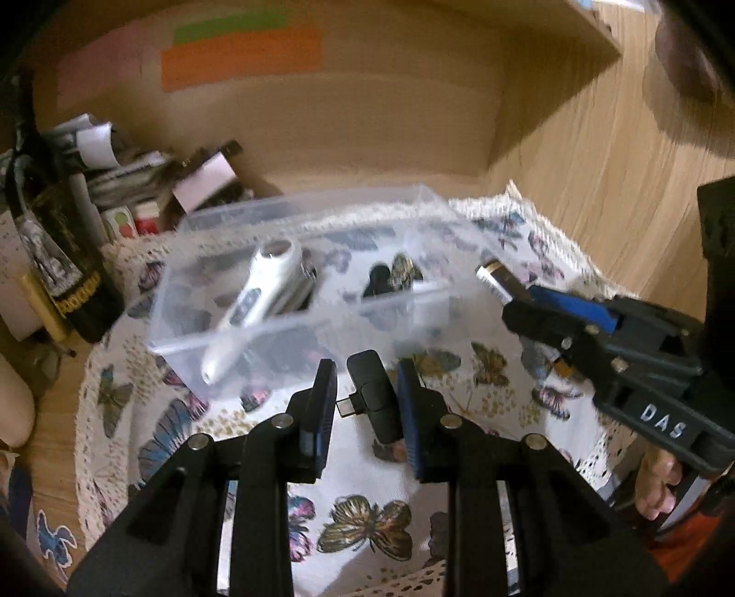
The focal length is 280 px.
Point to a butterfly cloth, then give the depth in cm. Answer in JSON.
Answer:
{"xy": [368, 519], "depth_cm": 12.5}

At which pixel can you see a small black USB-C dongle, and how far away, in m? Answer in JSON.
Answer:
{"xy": [375, 395], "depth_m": 0.116}

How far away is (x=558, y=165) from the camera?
0.31 metres

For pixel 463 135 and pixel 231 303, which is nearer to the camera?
pixel 231 303

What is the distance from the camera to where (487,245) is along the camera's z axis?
8.57 inches

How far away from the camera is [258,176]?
34.1 centimetres

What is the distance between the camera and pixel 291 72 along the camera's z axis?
259mm

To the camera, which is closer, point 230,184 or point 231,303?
point 231,303

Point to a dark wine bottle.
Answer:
(69, 257)

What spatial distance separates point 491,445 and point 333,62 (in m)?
0.40

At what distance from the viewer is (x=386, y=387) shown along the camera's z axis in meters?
0.12

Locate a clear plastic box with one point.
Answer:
[294,322]

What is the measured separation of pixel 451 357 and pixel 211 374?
0.580 feet

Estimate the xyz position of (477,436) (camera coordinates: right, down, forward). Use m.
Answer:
(0.031, 0.040, 0.069)

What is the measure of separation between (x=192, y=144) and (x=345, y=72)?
0.22 metres

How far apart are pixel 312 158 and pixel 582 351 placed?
1.240 ft

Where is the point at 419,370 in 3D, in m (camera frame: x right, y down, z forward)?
(0.040, 0.056, 0.207)

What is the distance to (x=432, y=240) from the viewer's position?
0.30m

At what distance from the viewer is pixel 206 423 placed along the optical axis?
0.16 metres

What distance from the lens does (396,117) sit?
13.77 inches

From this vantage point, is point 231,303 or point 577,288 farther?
point 577,288
